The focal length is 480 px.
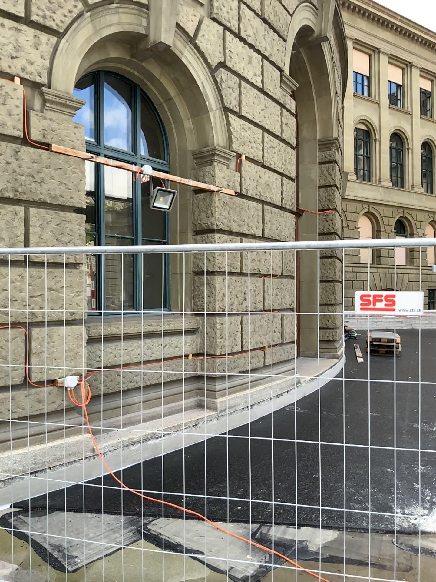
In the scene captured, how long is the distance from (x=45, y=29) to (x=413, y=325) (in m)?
3.98

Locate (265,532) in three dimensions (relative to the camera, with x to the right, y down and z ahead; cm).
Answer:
(32, 164, 326)

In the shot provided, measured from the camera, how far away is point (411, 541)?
3.07 metres

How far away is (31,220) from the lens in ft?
13.3

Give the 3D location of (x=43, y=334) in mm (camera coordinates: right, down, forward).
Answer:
(-1475, 376, 4059)

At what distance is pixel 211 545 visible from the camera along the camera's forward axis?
3.23 metres

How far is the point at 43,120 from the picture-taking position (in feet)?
13.6

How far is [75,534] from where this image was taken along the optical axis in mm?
3387

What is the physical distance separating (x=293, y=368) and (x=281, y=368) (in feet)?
0.18

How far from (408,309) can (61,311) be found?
3.01 metres

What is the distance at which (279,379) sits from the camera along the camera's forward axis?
2254 millimetres

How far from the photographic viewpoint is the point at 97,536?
336 centimetres

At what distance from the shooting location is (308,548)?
3.20 m

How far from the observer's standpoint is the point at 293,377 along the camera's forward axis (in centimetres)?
225

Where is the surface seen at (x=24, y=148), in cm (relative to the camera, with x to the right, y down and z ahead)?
(-160, -117, 399)
